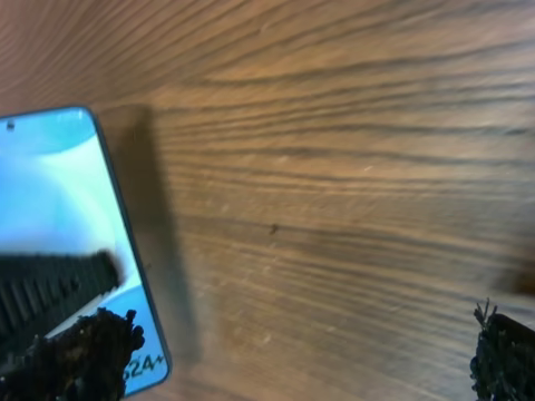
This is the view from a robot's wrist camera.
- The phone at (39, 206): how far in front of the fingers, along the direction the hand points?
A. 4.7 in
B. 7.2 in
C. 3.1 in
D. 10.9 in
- C. 3.1 in
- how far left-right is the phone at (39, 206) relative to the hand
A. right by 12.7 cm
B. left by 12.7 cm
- B. left by 12.7 cm
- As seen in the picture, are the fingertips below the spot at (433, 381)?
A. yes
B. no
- B. no
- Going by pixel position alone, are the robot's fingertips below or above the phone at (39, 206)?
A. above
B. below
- B. below
